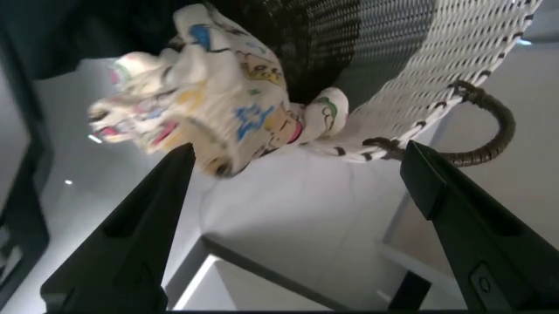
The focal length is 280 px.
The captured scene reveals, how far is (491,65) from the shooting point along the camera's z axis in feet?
1.020

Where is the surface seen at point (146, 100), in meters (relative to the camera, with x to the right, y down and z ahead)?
(-0.084, -0.036, 0.181)

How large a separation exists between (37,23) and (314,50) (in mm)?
525

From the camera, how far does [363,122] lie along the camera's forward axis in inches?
12.96

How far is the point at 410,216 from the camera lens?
0.927 m

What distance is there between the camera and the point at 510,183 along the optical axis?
774 millimetres

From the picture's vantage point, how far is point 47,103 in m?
0.501

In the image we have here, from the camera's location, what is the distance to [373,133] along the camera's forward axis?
0.289m

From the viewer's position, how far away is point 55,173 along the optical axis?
53.1 centimetres

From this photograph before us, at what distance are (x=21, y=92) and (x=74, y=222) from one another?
0.257 m

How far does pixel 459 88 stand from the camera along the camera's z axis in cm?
29.9

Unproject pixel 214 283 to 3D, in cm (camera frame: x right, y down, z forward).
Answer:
(-12.5, 25.4, 55.7)

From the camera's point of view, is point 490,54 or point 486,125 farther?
point 486,125

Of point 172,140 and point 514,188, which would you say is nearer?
point 172,140

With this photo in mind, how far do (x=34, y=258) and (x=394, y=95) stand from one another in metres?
0.681

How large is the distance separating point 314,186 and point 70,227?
57.5cm

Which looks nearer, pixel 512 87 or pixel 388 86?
pixel 388 86

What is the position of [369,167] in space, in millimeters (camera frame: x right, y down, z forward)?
(288, 36, 876)

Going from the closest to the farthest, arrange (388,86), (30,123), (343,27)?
(388,86) < (30,123) < (343,27)

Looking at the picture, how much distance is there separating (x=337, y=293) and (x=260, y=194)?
467mm

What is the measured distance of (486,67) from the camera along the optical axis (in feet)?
1.021

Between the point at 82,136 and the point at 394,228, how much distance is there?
915 mm

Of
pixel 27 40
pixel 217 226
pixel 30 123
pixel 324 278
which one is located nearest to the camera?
pixel 27 40
